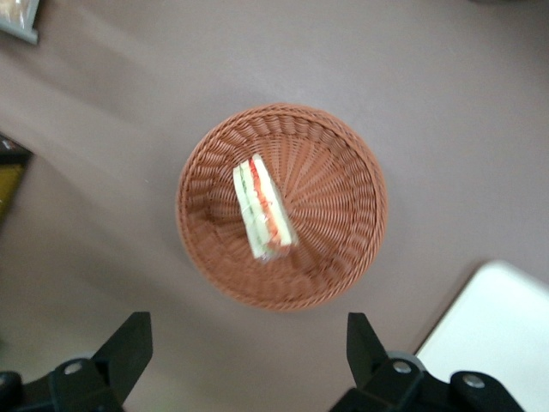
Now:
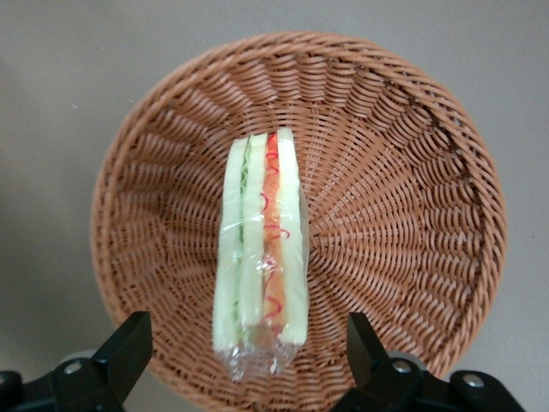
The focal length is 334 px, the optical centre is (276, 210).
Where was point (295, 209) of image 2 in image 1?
[271, 191]
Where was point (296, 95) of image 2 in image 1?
[255, 135]
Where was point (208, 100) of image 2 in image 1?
[214, 154]
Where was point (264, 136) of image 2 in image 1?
[247, 161]
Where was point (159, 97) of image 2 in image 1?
[192, 162]
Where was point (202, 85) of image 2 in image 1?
[209, 149]
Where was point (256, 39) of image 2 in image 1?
[227, 120]
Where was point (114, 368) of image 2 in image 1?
on the gripper
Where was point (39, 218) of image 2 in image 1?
[147, 245]
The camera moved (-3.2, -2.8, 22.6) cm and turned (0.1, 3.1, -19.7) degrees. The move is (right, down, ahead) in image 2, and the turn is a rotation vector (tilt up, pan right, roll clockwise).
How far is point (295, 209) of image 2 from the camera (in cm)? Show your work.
In image 1: (271, 191)
Lens distortion: small
Corrected for the turn = (271, 191) rotated by (-0.1, -3.1, 19.7) degrees = (260, 188)
Parallax in x = 260 - 295 = -35 px
Pixels from centre = 260 - 276 = -16 px
Depth = (focal length * move right - pixels from centre * move ahead) / parallax = (334 * (-3.2) - (-16) * 22.6) / (-35) = (-1068.8 - (-361.6)) / (-35) = -707.2 / (-35) = 20.2 cm
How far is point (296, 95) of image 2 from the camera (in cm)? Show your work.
In image 1: (255, 135)
Lens distortion: small
Corrected for the turn = (255, 135) rotated by (-0.1, -3.1, 19.7) degrees = (264, 130)
Parallax in y = 130 - 95 = 35 px
Pixels from centre = 130 - 210 = -80 px
Depth = (focal length * move down - pixels from centre * move ahead) / parallax = (334 * (-2.8) - (-80) * 22.6) / 35 = (-935.2 - (-1808)) / 35 = 872.8 / 35 = 24.9 cm
